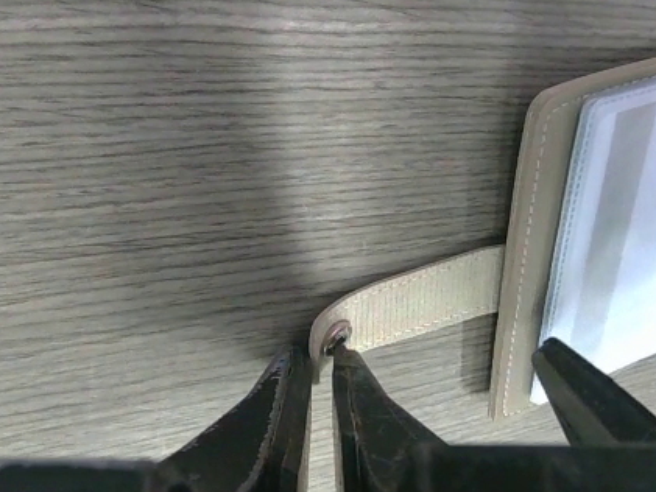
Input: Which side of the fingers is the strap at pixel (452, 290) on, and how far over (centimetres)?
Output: 3.5 cm right
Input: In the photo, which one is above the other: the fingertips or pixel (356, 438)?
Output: The fingertips
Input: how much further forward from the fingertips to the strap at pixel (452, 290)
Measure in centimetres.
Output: Approximately 1.8 cm
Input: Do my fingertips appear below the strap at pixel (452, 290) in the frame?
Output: Yes
